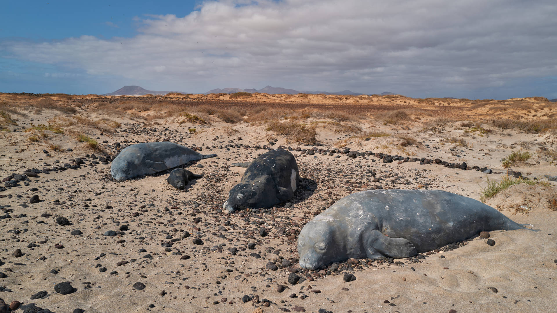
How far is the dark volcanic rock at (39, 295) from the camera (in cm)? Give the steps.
Edge pixels: (30, 297), (47, 293)
True size ≈ 21.2 cm
Size in pixels = √((47 − 30)² + (297 − 293)²) = 17 px
Focal length ≈ 280 px
Depth = focal length × true size ÷ size in pixels = 280 × 21.2 ÷ 17 = 349.2 cm
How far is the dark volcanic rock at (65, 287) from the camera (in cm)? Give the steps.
Edge pixels: (56, 292), (76, 288)
True size ≈ 25.1 cm
Size in pixels = √((76 − 56)² + (292 − 288)²) = 20 px
Depth = focal length × true size ÷ size in pixels = 280 × 25.1 ÷ 20 = 351.4 cm
